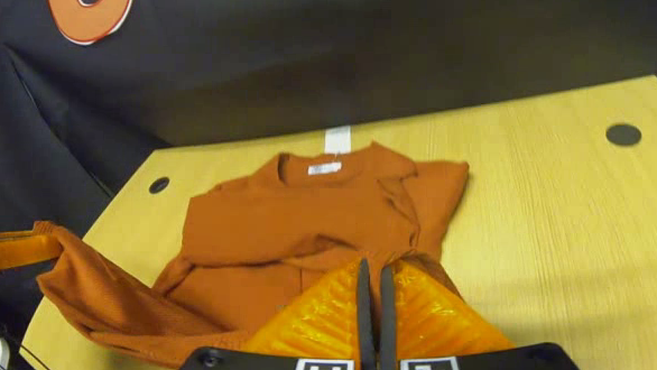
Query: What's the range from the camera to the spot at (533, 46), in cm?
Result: ~40.3cm
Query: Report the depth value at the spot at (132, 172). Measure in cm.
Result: ~85.7cm
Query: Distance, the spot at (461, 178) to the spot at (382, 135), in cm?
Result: ~20.9cm
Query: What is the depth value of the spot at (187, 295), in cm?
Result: ~40.4cm
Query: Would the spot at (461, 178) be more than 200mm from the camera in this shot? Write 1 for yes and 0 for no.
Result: 1
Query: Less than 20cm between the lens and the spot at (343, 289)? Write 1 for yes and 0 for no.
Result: 1
